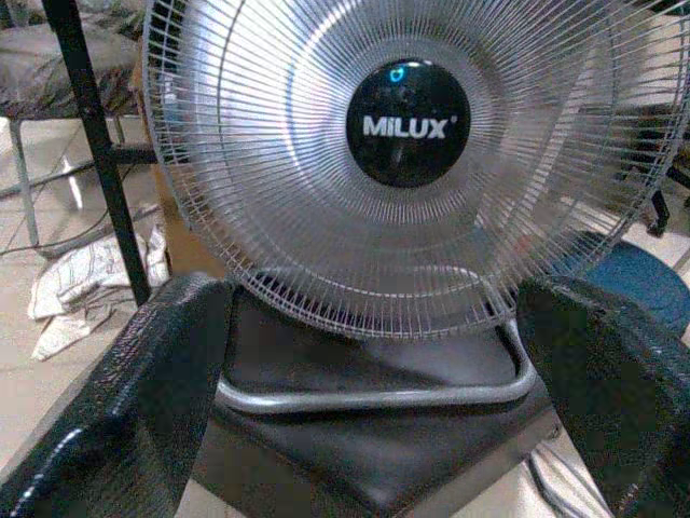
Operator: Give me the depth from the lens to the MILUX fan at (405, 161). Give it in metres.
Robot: 0.334 m.
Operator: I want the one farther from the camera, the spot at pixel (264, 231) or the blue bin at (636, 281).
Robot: The blue bin at (636, 281).
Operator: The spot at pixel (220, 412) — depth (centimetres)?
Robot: 49.0 cm.
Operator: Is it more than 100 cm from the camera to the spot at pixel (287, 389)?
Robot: No.
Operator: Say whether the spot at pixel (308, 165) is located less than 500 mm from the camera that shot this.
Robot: Yes.
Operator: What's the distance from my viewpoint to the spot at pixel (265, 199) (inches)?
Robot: 15.5 in.
